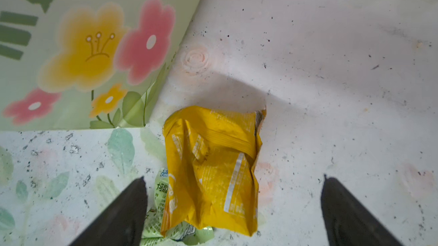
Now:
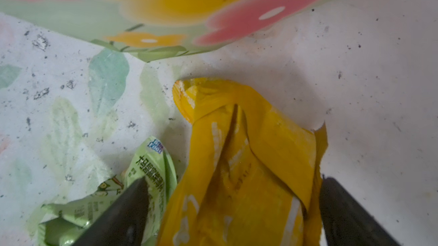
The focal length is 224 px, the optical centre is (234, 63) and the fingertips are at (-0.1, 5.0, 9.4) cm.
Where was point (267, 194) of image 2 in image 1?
[221, 158]
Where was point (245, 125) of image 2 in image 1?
[194, 127]
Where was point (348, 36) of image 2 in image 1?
[258, 38]
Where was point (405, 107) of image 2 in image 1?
[318, 60]
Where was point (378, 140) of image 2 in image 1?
[311, 92]
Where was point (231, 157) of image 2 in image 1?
[192, 149]
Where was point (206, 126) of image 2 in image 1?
[171, 137]
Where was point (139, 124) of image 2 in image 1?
[152, 167]
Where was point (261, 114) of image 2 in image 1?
[204, 116]
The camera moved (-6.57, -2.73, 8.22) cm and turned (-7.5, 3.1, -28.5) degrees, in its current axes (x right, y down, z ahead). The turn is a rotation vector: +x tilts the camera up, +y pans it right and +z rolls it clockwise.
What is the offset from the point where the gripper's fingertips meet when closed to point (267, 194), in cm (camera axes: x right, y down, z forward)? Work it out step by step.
In image 1: (221, 158)
Lens distortion: small
With the camera's turn undone = (221, 158) rotated by (7.5, -3.1, 28.5) degrees = (175, 107)
Parallax in x = 175 - 267 = -92 px
Pixels from centre = 175 - 234 = -59 px
Depth = (focal length * move right - pixels from centre * move ahead) / parallax = (224 * (-6.57) - (-59) * 8.22) / (-92) = (-1471.68 - (-484.98)) / (-92) = -986.7 / (-92) = 10.7 cm
Right of the camera ≈ 1.6 cm
Down from the camera ≈ 5.9 cm
Offset = (right, down, depth) - fingertips = (1.6, 5.9, 10.7) - (-0.1, 5.0, 9.4) = (1.7, 0.9, 1.3) cm
Between the fingers? maybe
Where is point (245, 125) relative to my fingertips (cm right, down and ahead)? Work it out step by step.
In image 1: (194, 127)
Lens distortion: small
With the camera's turn undone = (194, 127) rotated by (7.5, -3.1, 28.5) degrees = (164, 69)
Parallax in x = 164 - 245 = -81 px
Pixels from centre = 164 - 234 = -70 px
Depth = (focal length * move right - pixels from centre * move ahead) / parallax = (224 * (-6.57) - (-70) * 8.22) / (-81) = (-1471.68 - (-575.4)) / (-81) = -896.28 / (-81) = 11.1 cm
Right of the camera ≈ 0.6 cm
Down from the camera ≈ 2.9 cm
Offset = (right, down, depth) - fingertips = (0.6, 2.9, 11.1) - (-0.1, 5.0, 9.4) = (0.7, -2.1, 1.7) cm
Between the fingers? no
